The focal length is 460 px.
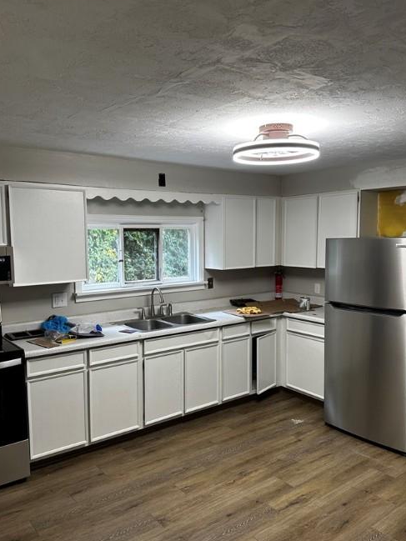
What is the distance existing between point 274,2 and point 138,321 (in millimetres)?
3101

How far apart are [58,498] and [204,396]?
5.03ft

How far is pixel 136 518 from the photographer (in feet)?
8.67

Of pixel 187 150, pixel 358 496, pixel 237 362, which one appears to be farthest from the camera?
pixel 237 362

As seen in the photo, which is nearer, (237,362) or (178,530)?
(178,530)

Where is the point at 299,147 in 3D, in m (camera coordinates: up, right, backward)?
(0.68, 0.53, -2.54)

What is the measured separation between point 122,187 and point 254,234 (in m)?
1.54

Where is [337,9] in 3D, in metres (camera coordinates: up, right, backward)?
(0.75, 0.38, -1.33)

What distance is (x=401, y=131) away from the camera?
9.59ft

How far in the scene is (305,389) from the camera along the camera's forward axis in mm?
4352

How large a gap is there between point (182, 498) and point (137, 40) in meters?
2.56

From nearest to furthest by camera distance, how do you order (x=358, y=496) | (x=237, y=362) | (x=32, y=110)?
1. (x=32, y=110)
2. (x=358, y=496)
3. (x=237, y=362)

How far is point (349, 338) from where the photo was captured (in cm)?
365

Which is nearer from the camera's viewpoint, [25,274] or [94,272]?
[25,274]

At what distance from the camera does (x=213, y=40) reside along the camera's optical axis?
1.52 m

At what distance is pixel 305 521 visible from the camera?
2608 mm

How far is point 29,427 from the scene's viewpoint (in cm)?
305

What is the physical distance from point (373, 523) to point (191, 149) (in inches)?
107

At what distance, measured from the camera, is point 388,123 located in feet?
8.90

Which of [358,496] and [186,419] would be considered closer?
[358,496]

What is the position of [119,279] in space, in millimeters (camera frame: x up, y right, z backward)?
(-85, -763, -4156)

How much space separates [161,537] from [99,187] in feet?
8.44

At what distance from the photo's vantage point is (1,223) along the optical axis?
10.3ft
